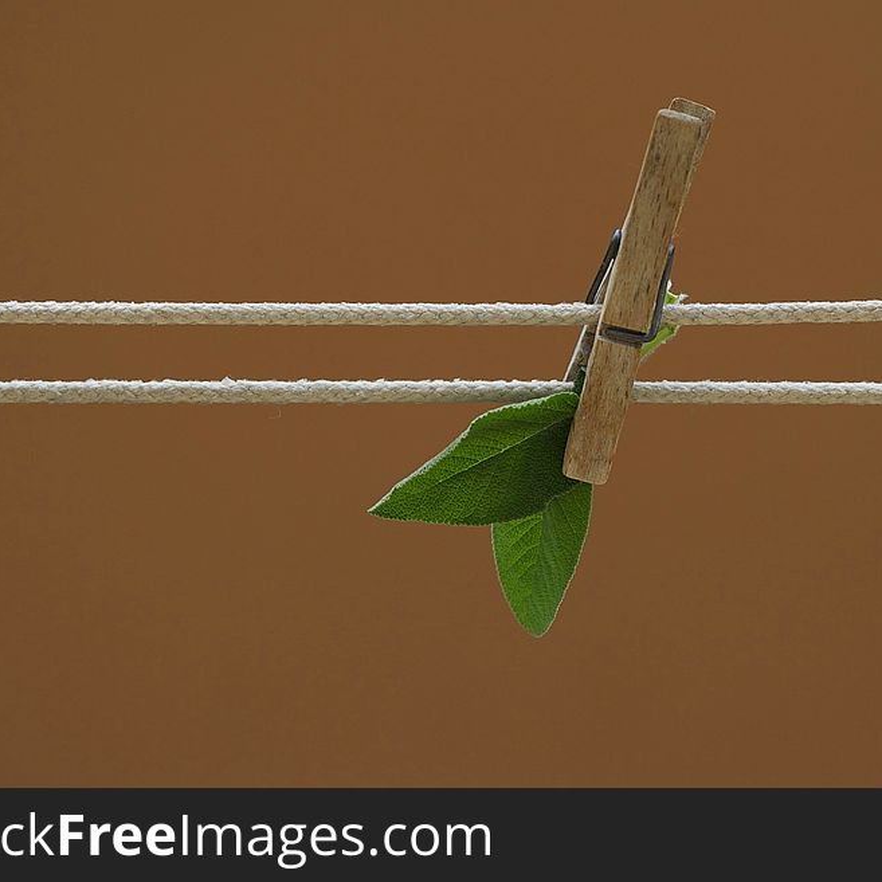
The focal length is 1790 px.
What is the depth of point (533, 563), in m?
0.370
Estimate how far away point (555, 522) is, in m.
0.363
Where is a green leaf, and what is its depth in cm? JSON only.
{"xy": [490, 467], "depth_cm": 35.0}
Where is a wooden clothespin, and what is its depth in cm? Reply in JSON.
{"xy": [634, 289], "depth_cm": 32.9}
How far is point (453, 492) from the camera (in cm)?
35.0
